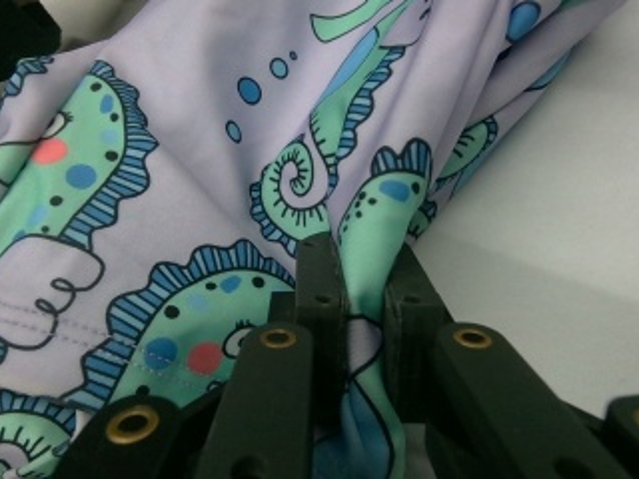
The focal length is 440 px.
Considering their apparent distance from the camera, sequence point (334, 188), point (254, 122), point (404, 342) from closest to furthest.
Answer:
1. point (404, 342)
2. point (334, 188)
3. point (254, 122)

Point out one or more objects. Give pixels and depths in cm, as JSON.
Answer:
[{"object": "cloth", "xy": [192, 130], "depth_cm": 11.8}]

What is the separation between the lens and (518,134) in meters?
0.11

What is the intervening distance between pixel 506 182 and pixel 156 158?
3.63 inches

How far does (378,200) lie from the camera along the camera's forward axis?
0.267 feet

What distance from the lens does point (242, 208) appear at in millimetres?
113

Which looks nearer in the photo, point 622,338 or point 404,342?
point 404,342

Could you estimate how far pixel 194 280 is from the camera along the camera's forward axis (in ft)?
0.33

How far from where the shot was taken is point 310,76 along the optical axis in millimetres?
128

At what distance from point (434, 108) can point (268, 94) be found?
6.2 centimetres

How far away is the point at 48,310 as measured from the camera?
0.313 ft

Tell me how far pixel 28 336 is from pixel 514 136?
124mm

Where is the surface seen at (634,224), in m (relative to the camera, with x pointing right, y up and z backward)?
(0.077, 0.004, -0.107)

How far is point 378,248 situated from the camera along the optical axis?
81mm

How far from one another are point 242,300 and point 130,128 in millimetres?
57

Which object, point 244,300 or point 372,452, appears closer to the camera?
point 372,452

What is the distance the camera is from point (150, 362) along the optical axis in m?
0.10

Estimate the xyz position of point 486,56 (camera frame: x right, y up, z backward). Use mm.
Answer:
(33, 36, -86)
